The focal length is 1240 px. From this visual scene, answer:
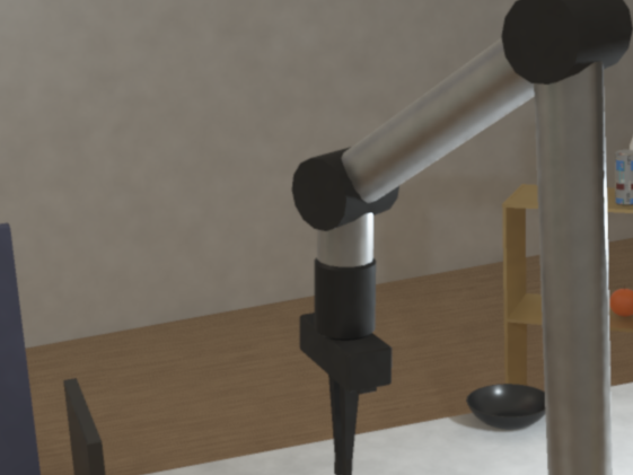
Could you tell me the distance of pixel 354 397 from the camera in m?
1.200

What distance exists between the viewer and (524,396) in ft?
7.335

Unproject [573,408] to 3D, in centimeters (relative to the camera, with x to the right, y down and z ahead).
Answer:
(20.5, 13.7, 99.5)

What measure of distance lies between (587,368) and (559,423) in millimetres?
54

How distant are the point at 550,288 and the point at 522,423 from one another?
118.7 cm

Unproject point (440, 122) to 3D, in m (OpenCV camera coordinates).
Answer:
(0.102, -0.095, 1.022)

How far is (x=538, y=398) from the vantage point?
87.15 inches

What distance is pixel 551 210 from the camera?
96.3cm

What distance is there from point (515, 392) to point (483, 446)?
6.93 inches

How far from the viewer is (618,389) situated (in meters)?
2.304

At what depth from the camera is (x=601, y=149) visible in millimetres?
953

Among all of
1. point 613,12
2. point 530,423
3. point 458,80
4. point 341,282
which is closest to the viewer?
point 613,12

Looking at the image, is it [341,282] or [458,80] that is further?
[341,282]

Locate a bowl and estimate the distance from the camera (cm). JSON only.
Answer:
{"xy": [508, 405], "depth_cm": 223.6}

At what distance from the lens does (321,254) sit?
1158 millimetres

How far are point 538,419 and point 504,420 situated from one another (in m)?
0.064

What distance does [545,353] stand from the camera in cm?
100.6
